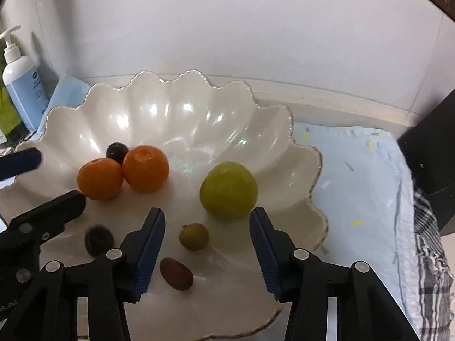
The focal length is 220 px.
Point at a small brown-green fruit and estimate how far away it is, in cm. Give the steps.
Pixel: (193, 236)
Endpoints: (179, 241), (209, 232)
Size in the image = √((209 - 179)² + (241 - 232)²) = 31 px
Actual size ≈ 2.4 cm
Depth = focal length × actual size / size in the image = 220 × 2.4 / 31 = 17.0 cm
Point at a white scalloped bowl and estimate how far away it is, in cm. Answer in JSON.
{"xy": [186, 108], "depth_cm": 25.6}
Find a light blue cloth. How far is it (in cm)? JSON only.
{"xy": [363, 176], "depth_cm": 21.2}
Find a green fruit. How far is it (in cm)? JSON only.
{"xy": [228, 190], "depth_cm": 16.4}
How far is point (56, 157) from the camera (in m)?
0.20
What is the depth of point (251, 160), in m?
0.21
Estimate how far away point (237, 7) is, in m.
0.20
